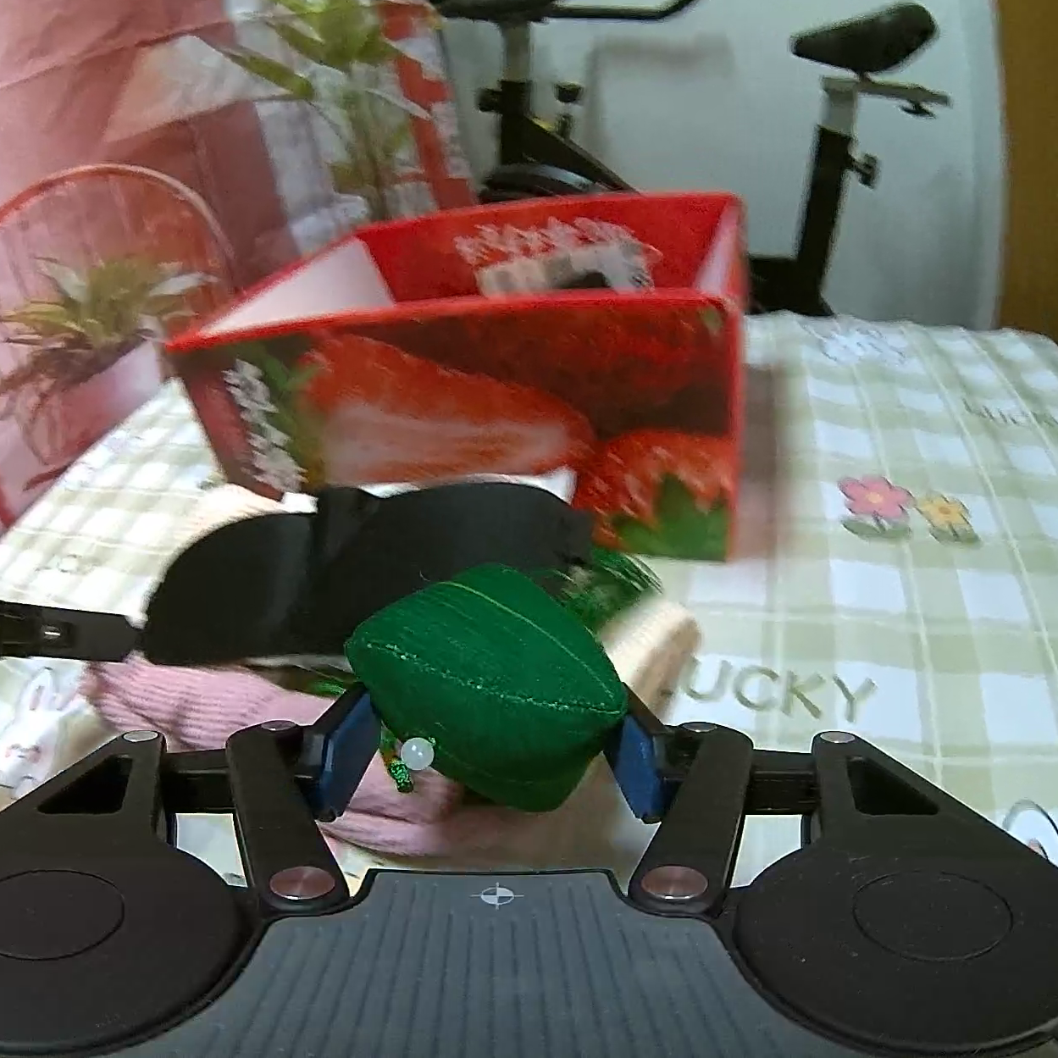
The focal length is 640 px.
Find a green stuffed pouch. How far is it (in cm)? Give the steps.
Location: (479, 661)
Edges: (434, 744), (557, 602)
Span in the image = √((557 − 434)² + (744 − 602)²) = 188 px
Actual span ≈ 4.0 cm
Distance from the camera = focal length × actual span ÷ span in the image = 640 × 4.0 ÷ 188 = 13.6 cm
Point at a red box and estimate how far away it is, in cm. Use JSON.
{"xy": [423, 352], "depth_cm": 26.4}
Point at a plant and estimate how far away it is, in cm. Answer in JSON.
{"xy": [333, 35], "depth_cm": 70.4}
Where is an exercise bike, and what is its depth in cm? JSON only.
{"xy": [540, 161], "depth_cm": 102.6}
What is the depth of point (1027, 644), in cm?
19.5
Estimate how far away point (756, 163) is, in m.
1.014
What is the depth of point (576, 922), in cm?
5.2
